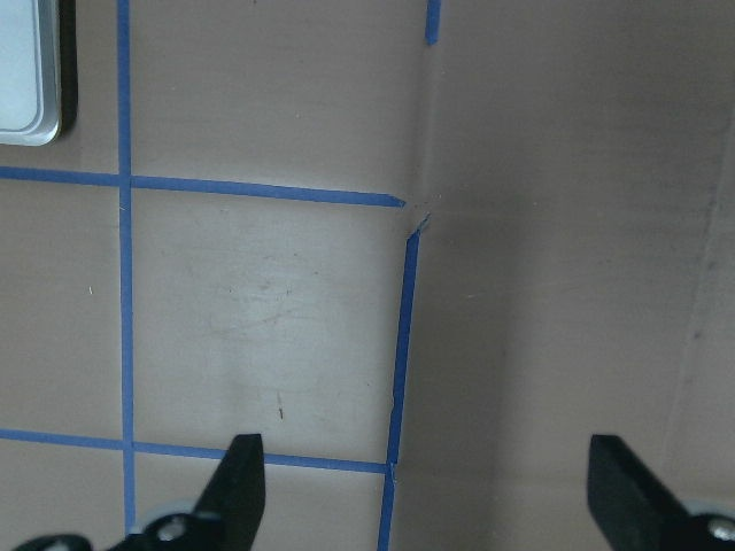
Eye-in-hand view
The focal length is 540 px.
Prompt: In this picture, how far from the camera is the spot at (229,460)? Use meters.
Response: Looks like 0.122 m.

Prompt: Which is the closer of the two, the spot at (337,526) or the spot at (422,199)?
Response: The nearer one is the spot at (422,199).

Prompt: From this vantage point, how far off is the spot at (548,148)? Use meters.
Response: The spot at (548,148) sits about 0.422 m away.

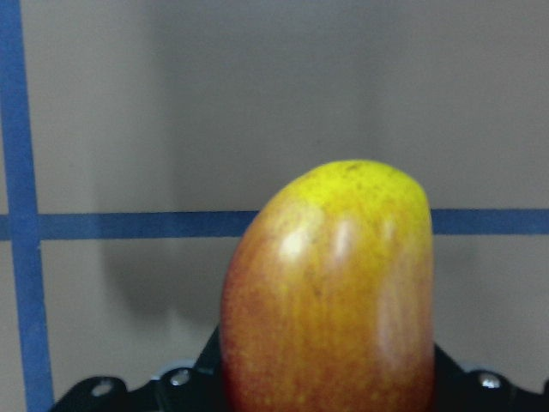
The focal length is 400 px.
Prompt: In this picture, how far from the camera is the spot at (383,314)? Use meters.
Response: Looks like 0.113 m.

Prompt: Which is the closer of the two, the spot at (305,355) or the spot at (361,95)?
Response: The nearer one is the spot at (305,355).

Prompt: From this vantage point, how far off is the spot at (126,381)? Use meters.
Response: The spot at (126,381) sits about 0.173 m away.

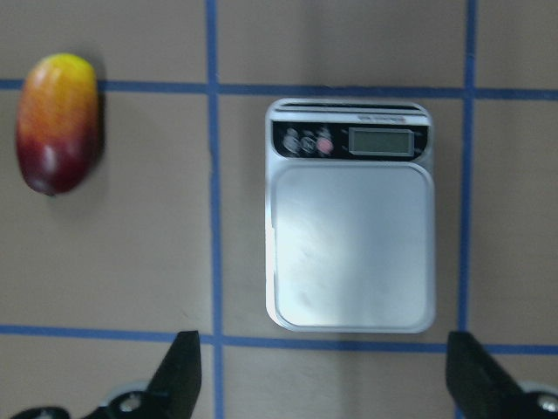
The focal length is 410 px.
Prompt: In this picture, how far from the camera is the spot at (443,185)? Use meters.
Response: Looks like 0.393 m.

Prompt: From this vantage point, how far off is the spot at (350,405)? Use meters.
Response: The spot at (350,405) sits about 0.422 m away.

